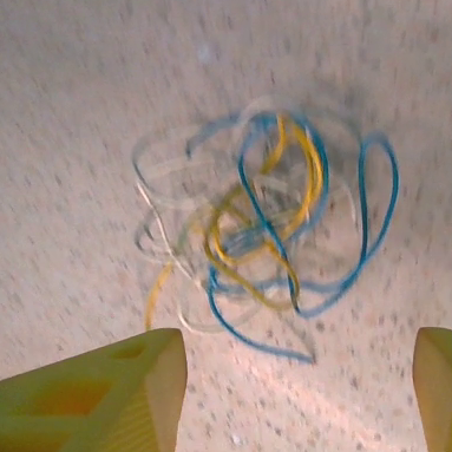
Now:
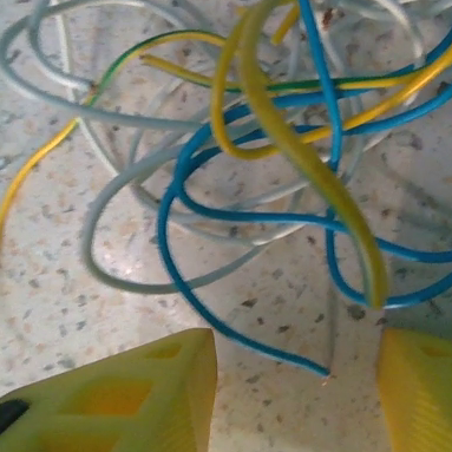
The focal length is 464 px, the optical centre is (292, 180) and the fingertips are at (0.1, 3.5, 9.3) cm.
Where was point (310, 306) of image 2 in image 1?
[298, 329]
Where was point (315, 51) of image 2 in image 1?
[257, 210]
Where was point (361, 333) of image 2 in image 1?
[325, 338]
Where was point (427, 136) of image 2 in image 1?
[331, 229]
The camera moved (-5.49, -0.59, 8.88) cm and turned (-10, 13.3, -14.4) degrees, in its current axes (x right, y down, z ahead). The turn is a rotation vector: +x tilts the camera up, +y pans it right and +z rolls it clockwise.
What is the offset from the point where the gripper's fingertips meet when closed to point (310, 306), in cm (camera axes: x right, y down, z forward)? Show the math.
In image 1: (298, 329)
Lens distortion: small
Corrected for the turn = (298, 329) rotated by (10, -13.3, 14.4) degrees = (164, 231)
Parallax in x = 164 - 310 = -146 px
Pixels from centre = 164 - 292 = -128 px
Depth = (focal length × move right - pixels from centre × move ahead) / parallax = (464 × (-5.49) - (-128) × 8.88) / (-146) = (-2547.36 - (-1136.64)) / (-146) = -1410.72 / (-146) = 9.7 cm
Right of the camera = (x - centre x) × depth / focal length = (310 - 292) × 9.7 / 464 = 0.4 cm
Down from the camera = (y - centre y) × depth / focal length = (306 - 180) × 9.7 / 464 = 2.6 cm
From the fingertips = (right, down, depth) - fingertips = (0.4, 2.6, 9.7) - (0.1, 3.5, 9.3) = (0.3, -0.9, 0.4) cm
Is that point where the fingertips would close? maybe
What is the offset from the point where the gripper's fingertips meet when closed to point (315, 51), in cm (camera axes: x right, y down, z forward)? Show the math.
In image 1: (257, 210)
Lens distortion: small
Corrected for the turn = (257, 210) rotated by (10, -13.3, 14.4) degrees = (149, 104)
Parallax in x = 149 - 315 = -166 px
Pixels from centre = 149 - 292 = -143 px
Depth = (focal length × move right - pixels from centre × move ahead) / parallax = (464 × (-5.49) - (-143) × 8.88) / (-166) = (-2547.36 - (-1269.84)) / (-166) = -1277.52 / (-166) = 7.7 cm
Right of the camera = (x - centre x) × depth / focal length = (315 - 292) × 7.7 / 464 = 0.4 cm
Down from the camera = (y - centre y) × depth / focal length = (51 - 180) × 7.7 / 464 = -2.1 cm
From the fingertips = (right, down, depth) - fingertips = (0.4, -2.1, 7.7) - (0.1, 3.5, 9.3) = (0.3, -5.6, -1.6) cm
Is that point where the fingertips would close? no
